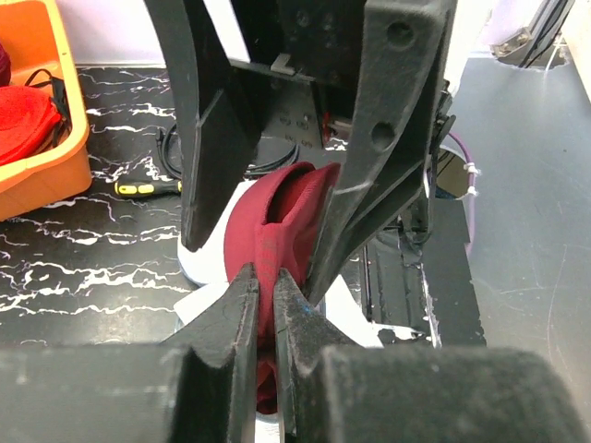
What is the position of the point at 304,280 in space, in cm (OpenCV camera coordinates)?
(0.3, 2.3, 15.9)

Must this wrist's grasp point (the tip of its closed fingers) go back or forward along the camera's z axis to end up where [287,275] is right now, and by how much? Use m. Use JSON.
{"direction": "back", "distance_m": 0.021}

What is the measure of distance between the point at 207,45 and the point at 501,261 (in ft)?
1.46

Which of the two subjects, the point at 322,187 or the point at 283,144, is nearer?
the point at 322,187

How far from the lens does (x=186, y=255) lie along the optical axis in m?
0.46

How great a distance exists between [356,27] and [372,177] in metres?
0.05

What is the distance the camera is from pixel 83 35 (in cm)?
68.4

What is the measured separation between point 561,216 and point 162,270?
50.1cm

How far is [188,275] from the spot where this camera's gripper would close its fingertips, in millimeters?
326

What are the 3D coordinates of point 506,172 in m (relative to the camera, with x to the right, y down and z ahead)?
(0.286, -0.067, 0.558)

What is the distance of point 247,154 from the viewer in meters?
0.21

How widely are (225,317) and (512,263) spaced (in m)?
0.48

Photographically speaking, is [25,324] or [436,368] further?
[25,324]

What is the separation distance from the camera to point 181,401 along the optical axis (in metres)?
0.03

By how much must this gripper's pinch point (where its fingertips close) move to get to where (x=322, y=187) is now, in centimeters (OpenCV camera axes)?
(2.2, -3.2, 1.0)

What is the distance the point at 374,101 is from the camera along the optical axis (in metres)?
0.13

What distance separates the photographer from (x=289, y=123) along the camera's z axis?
0.20 meters

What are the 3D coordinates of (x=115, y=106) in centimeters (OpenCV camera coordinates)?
(-28.6, -18.3, 62.0)

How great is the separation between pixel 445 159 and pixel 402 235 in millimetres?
151

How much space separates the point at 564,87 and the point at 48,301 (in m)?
0.81

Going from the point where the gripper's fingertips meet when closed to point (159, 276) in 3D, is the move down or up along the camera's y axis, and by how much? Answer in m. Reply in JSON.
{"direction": "down", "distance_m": 0.046}

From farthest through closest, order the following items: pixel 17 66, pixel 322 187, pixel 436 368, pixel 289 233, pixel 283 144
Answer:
pixel 17 66
pixel 283 144
pixel 322 187
pixel 289 233
pixel 436 368

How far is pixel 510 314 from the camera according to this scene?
447 millimetres

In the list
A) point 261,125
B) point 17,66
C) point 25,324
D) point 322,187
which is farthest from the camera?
point 17,66

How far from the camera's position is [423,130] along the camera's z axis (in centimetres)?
15.4

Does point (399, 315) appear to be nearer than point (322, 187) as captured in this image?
No

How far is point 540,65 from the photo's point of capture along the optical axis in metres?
0.68
